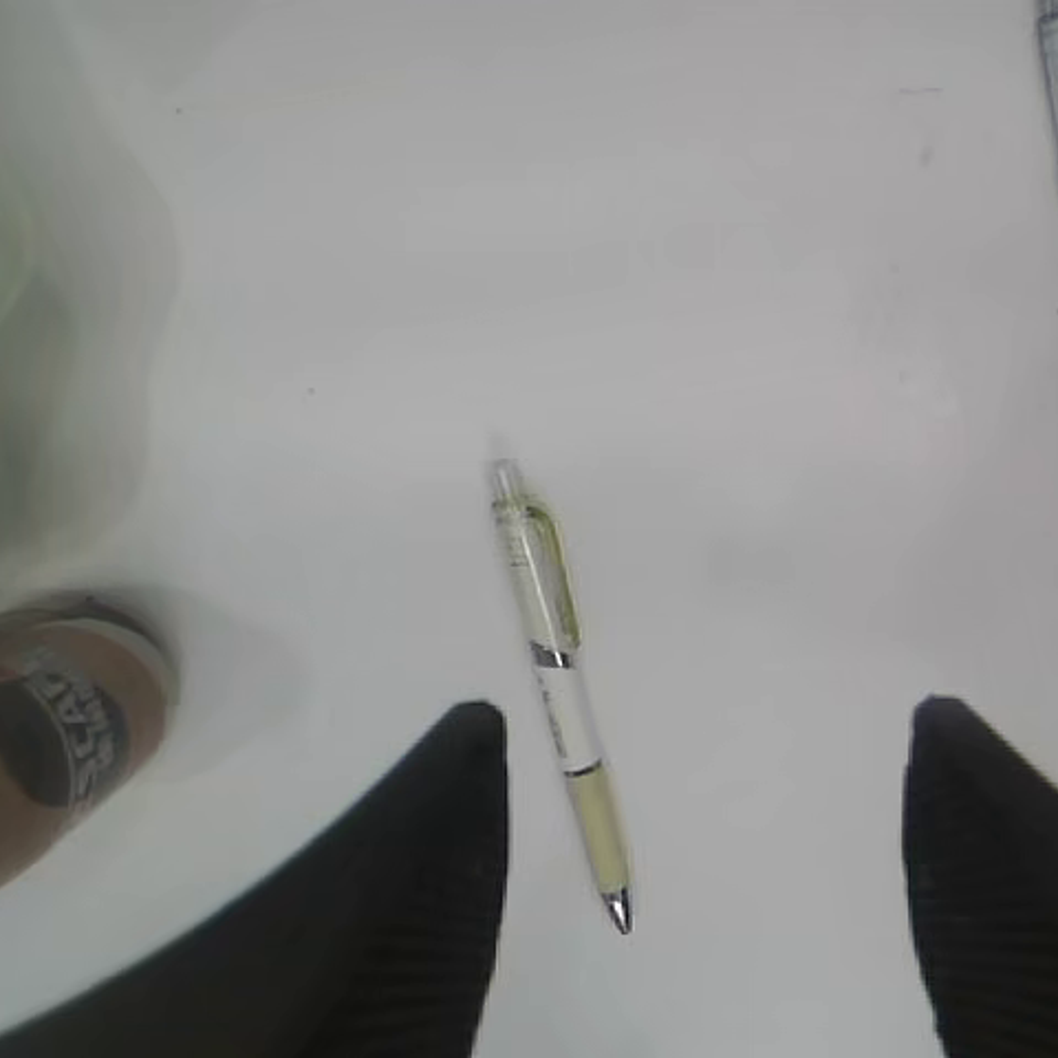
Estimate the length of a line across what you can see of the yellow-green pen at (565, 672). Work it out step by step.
Real size ≈ 14.7 cm
Endpoints: (507, 456), (632, 923)
Apparent size = √((632 − 507)² + (923 − 456)²) = 483 px
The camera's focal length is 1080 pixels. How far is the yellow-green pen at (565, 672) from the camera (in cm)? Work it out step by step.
Depth = focal length × real size ÷ apparent size = 1080 × 14.7 ÷ 483 = 32.9 cm
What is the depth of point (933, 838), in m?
0.108
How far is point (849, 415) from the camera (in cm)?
32.4
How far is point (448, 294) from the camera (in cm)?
31.1
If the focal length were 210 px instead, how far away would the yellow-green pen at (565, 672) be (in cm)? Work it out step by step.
Depth = focal length × real size ÷ apparent size = 210 × 14.7 ÷ 483 = 6.4 cm
